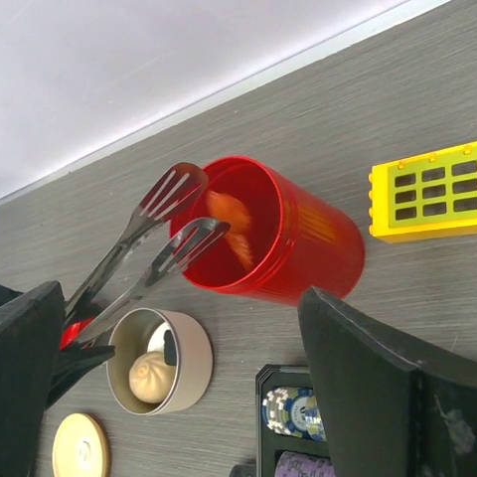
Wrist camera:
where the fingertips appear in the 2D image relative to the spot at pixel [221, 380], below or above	Above.
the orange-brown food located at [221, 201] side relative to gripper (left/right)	Right.
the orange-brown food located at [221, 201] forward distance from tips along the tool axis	0.182 m.
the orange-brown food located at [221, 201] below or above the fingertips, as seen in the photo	Above.
